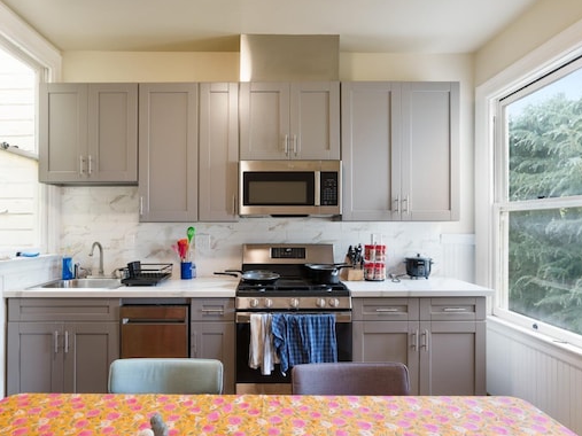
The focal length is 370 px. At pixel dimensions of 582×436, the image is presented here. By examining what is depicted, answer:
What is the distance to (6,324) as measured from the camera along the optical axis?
2194 millimetres

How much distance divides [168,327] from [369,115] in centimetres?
200

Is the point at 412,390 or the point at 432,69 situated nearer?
the point at 412,390

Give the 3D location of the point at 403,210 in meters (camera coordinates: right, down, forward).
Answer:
(0.81, -0.05, 2.71)

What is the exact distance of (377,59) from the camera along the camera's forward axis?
9.95 ft

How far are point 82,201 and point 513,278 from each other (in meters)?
3.29

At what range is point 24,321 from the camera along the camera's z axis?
87.0 inches

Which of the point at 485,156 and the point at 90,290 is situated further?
the point at 485,156

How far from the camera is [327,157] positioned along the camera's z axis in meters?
2.64

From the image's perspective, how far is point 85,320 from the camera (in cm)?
224

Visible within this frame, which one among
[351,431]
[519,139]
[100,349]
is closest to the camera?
[351,431]

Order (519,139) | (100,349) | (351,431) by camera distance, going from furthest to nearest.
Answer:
(519,139) → (100,349) → (351,431)

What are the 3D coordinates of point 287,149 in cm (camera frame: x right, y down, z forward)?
(-3, -48, 261)

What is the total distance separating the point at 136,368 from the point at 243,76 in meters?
2.09

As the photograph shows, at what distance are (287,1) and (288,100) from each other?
23.7 inches

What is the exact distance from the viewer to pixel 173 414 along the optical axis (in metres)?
1.04

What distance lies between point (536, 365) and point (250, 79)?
2629 millimetres

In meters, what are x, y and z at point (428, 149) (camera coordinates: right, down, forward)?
(0.99, -0.49, 2.74)

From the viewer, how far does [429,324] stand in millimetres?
2405

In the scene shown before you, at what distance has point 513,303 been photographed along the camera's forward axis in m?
2.68

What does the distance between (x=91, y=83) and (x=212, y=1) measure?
42.9 inches

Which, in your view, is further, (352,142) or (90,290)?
(352,142)

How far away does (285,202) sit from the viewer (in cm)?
259
